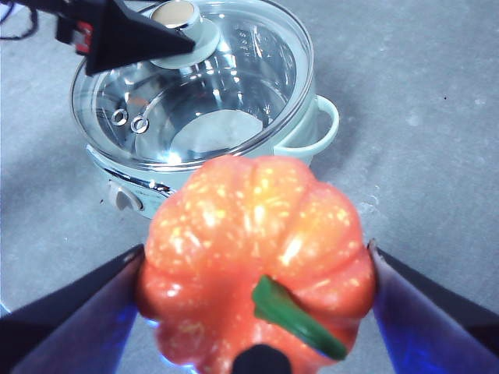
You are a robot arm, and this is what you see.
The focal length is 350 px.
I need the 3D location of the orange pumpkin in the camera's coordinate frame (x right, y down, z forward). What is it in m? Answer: (0.001, 0.019, 0.104)
